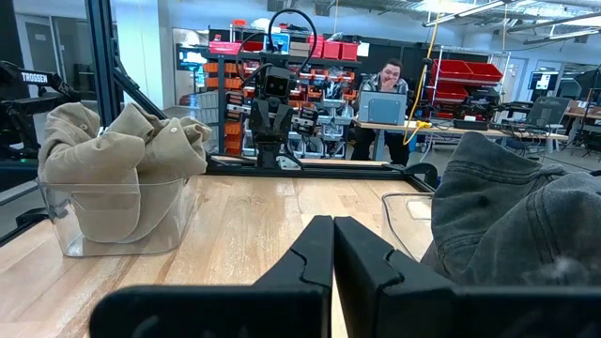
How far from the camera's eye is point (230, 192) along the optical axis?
64.8cm

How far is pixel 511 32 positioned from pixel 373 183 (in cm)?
558.5

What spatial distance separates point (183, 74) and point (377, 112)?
3.68 m

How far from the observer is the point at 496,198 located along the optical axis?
0.28m

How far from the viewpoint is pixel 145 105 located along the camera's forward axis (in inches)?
26.65

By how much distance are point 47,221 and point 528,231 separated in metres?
0.63

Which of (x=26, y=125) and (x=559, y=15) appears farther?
(x=559, y=15)

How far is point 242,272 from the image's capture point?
39.0 cm

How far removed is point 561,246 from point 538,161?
0.339 feet

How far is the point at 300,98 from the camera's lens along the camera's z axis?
8.212 feet

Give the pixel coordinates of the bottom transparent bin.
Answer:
(123, 225)

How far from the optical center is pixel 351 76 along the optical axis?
248.0 cm

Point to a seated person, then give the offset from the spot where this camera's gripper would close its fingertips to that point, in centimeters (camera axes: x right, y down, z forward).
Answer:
(390, 73), offset (72.1, -84.1, 242.1)

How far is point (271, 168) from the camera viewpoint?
0.77 m

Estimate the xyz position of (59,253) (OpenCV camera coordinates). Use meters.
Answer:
(-0.322, 0.109, 0.398)

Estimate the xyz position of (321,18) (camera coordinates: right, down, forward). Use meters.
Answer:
(0.300, -2.446, 4.805)

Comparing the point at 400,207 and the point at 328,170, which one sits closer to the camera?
the point at 400,207

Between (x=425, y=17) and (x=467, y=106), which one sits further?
(x=425, y=17)

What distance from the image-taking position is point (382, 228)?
0.37 metres
